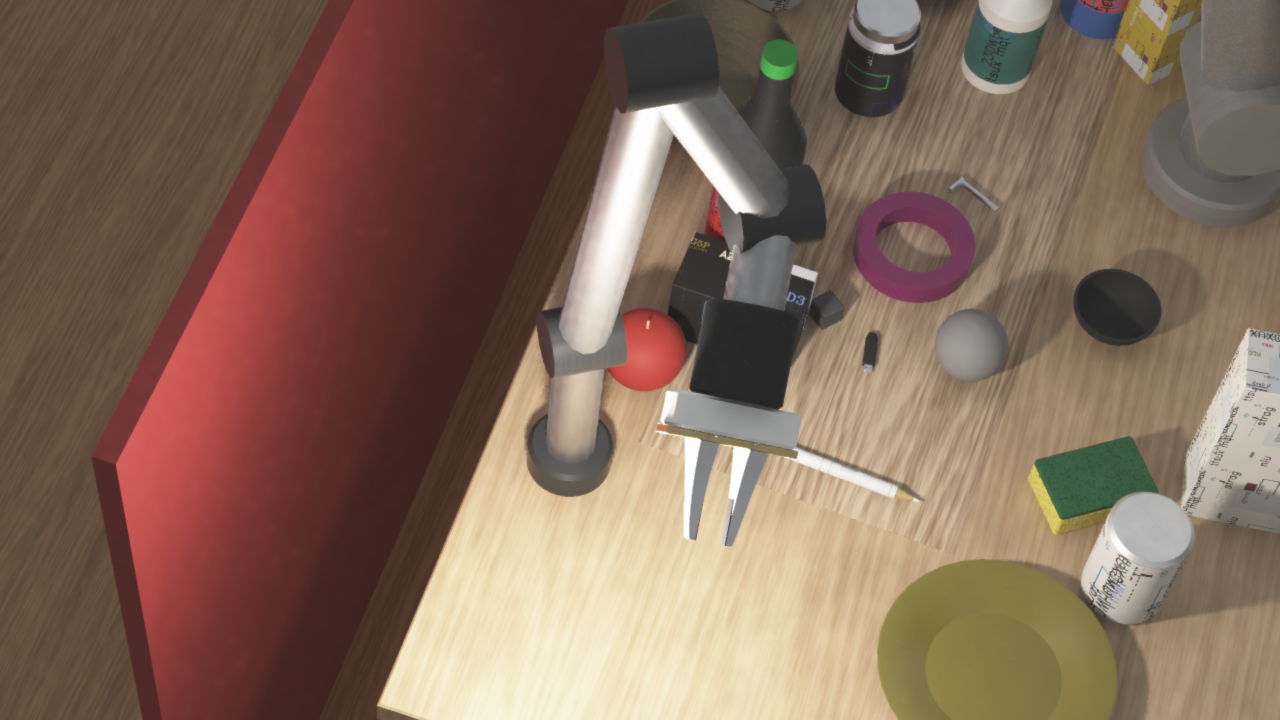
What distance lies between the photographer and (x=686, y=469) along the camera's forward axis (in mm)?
1809

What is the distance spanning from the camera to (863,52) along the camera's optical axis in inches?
95.92

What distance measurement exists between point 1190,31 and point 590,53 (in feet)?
3.933

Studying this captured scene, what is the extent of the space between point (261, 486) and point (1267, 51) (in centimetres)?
100.0

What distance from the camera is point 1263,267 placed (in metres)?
2.452

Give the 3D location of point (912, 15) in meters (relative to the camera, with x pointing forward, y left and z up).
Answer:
(2.425, -0.258, 0.327)

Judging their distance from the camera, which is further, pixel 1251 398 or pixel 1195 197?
pixel 1195 197

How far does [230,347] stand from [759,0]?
2.399 feet

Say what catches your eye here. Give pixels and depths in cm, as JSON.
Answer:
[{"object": "hex key", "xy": [973, 192], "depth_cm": 246.8}, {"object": "ball", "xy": [971, 345], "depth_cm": 230.1}]

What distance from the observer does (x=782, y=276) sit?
1.803 meters

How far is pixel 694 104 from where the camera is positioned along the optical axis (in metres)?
1.682

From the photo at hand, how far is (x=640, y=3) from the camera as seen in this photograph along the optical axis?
3.644 m

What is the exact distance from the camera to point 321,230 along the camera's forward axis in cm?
230.0

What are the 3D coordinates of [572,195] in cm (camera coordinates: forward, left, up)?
(344.7, 9.1, 22.2)

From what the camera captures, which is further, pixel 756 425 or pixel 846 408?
pixel 846 408

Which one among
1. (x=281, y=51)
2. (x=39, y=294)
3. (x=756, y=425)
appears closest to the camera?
(x=756, y=425)

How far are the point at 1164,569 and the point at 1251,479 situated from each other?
145 millimetres

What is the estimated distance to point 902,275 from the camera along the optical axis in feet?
7.819
